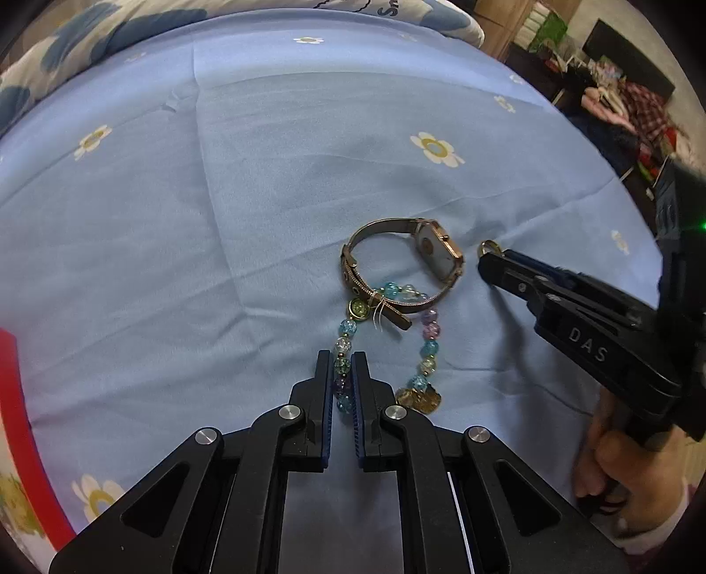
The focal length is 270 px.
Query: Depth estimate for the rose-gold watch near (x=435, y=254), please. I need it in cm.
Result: 14.4 centimetres.
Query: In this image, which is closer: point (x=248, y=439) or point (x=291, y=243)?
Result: Point (x=248, y=439).
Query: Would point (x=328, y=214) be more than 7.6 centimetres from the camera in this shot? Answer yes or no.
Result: Yes.
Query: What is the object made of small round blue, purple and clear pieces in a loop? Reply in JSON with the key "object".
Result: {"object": "beaded bracelet"}
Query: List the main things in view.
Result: Watch, beaded bracelet, ring, two black grippers, a hand, blue flowered sheet
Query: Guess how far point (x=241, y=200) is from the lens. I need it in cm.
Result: 14.5 centimetres.
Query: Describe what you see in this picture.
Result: Your gripper's jaws are at a beaded bracelet lying beside a wristwatch on a blue flowered sheet, while a hand holds another black gripper near a small ring on the right.
